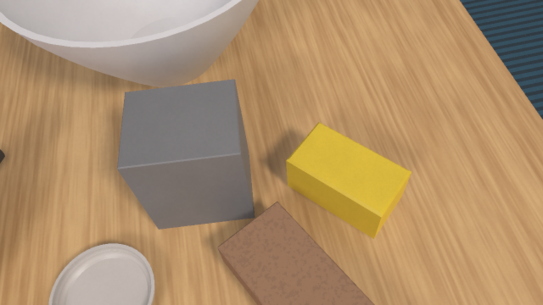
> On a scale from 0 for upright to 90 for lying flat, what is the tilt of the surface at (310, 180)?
1 degree
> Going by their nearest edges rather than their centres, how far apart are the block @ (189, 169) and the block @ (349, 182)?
2.2 cm
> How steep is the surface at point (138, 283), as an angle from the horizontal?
0 degrees
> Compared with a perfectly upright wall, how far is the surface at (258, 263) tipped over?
90 degrees
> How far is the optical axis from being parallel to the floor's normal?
33 degrees
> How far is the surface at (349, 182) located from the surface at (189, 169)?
8.7 cm
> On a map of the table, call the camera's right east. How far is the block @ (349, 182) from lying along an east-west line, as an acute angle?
37 degrees
